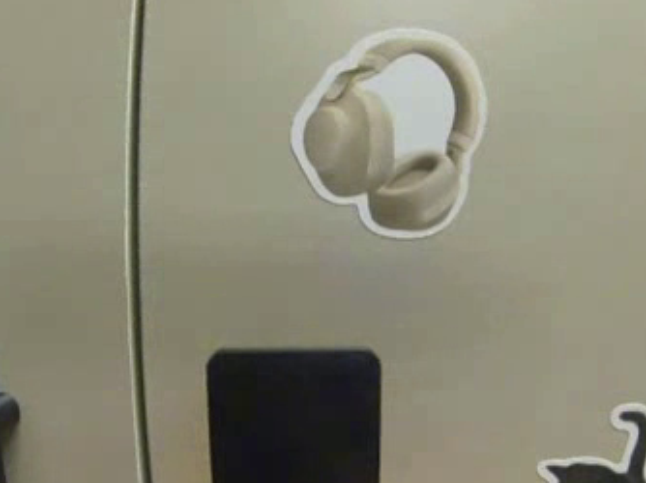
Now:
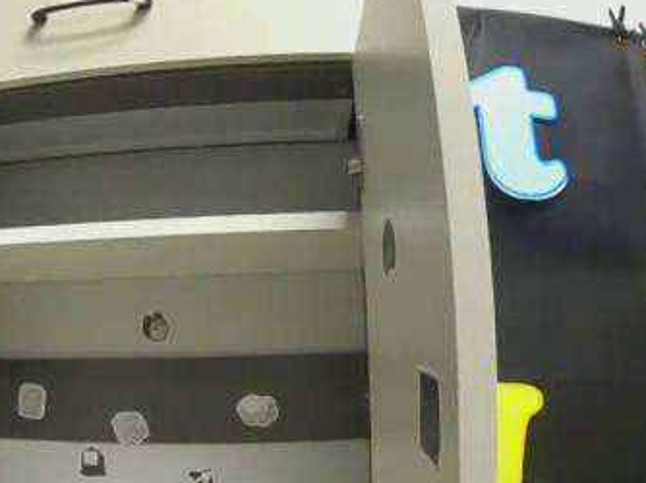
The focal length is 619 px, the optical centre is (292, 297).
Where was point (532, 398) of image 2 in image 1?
out of view
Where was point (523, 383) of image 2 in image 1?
out of view
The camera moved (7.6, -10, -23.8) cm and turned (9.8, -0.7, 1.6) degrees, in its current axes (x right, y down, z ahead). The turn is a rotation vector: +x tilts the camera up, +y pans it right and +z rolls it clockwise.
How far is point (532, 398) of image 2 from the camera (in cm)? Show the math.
Same point in image 1: out of view, so can't triangulate
Depth ≈ 86.9 cm
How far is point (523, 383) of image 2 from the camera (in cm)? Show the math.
Same point in image 1: out of view, so can't triangulate
Depth ≈ 87.1 cm
